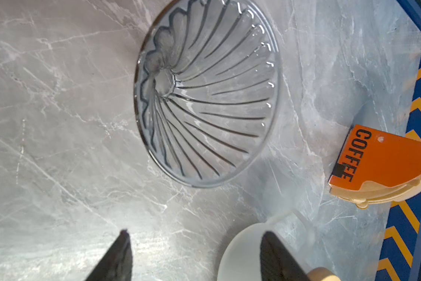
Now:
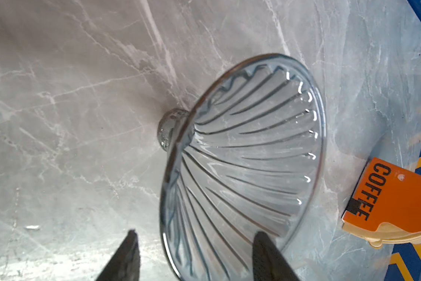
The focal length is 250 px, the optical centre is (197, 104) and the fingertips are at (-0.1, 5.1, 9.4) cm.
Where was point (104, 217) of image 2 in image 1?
[99, 154]
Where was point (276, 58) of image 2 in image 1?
out of view
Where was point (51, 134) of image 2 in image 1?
[50, 75]
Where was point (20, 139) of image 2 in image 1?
[24, 77]
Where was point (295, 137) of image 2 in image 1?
[255, 69]
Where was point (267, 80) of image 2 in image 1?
[223, 14]
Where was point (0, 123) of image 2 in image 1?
[7, 62]
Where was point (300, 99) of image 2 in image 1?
[255, 34]
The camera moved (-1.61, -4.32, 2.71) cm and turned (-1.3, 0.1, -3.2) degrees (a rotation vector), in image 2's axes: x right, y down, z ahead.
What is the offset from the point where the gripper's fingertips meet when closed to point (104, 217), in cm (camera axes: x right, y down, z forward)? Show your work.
Same point in image 1: (99, 154)
Lens distortion: small
Without the rotation = (99, 154) rotated by (1.3, -0.1, 3.2) degrees = (96, 143)
Shift in y = 143 − 217 = -74 px
Pixels from centre = 143 − 104 = 39 px
Depth = (focal length × move down − pixels from centre × move ahead) ÷ shift = (250 × (-4.32) − 39 × 2.71) ÷ (-74) = (-1080 − 105.69) ÷ (-74) = -1185.69 ÷ (-74) = 16.0 cm
Right of the camera ≈ -6.0 cm
Down from the camera ≈ 6.8 cm
From the fingertips = (right, down, depth) − fingertips = (-6.0, 6.8, 16.0) − (-0.1, 5.1, 9.4) = (-5.9, 1.7, 6.6) cm
Between the fingers? no
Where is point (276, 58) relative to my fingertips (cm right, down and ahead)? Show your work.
Same point in image 1: out of view, so can't triangulate
Depth by eye ≈ 11.2 cm
Right of the camera ≈ 3.5 cm
Down from the camera ≈ -1.9 cm
From the fingertips = (right, down, depth) − fingertips = (3.5, -1.9, 11.2) − (-0.1, 5.1, 9.4) = (3.6, -7.0, 1.8) cm
Between the fingers? no
